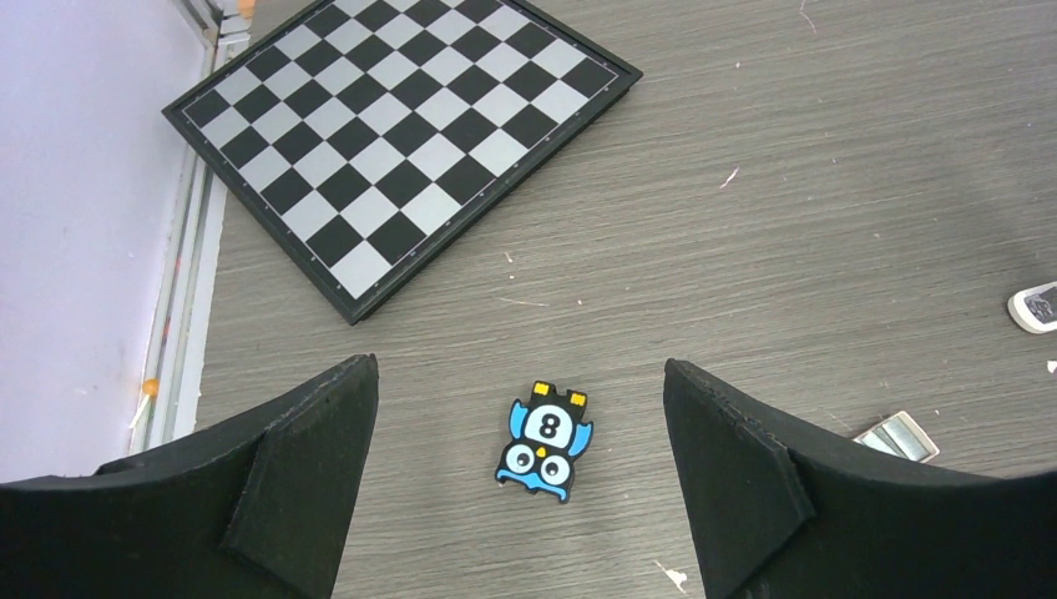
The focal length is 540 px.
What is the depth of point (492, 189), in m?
0.418
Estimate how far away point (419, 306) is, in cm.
40.7
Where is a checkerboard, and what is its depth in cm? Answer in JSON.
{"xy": [390, 111], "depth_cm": 46.2}
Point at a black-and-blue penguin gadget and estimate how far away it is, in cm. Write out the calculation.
Position in the image: (549, 429)
Opposite edges: (530, 492), (559, 394)
Span in the image = √((559 − 530)² + (492 − 394)²) = 102 px
Physical span ≈ 6.3 cm
Distance from the camera = focal length × physical span / span in the image = 540 × 6.3 / 102 = 33.4 cm
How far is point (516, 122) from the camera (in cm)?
44.3
